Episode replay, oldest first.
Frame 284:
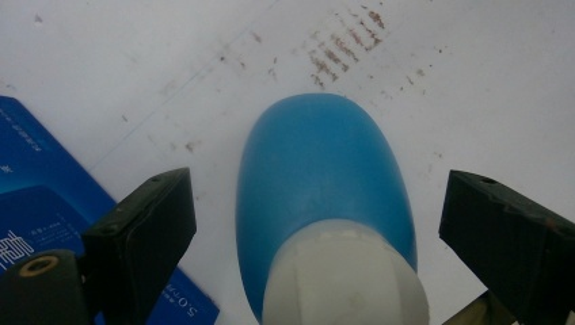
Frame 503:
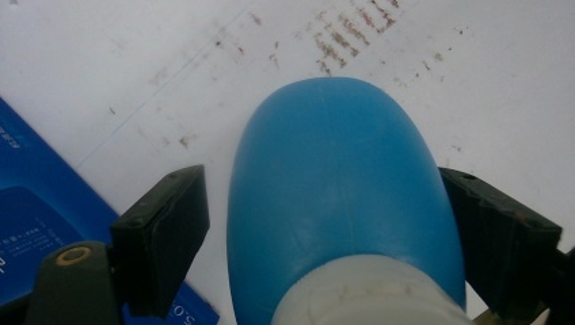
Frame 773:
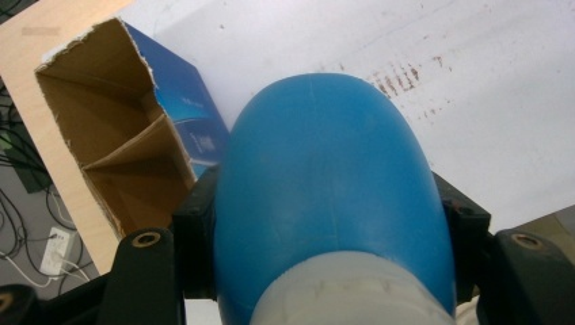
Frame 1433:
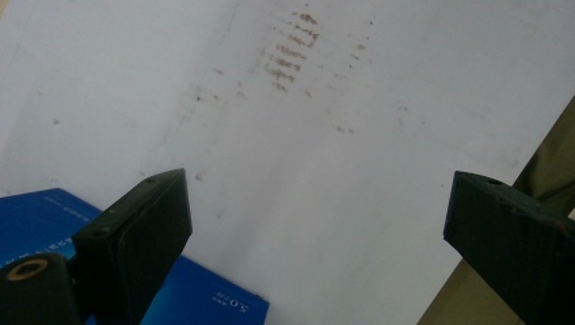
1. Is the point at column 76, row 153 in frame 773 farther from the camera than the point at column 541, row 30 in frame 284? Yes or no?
yes
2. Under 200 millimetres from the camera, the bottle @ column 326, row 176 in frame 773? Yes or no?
yes
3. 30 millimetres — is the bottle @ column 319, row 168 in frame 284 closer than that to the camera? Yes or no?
no
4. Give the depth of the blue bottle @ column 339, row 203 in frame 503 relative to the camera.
around 69 millimetres
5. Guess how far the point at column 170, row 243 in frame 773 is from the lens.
around 69 millimetres
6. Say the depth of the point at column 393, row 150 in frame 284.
around 243 millimetres
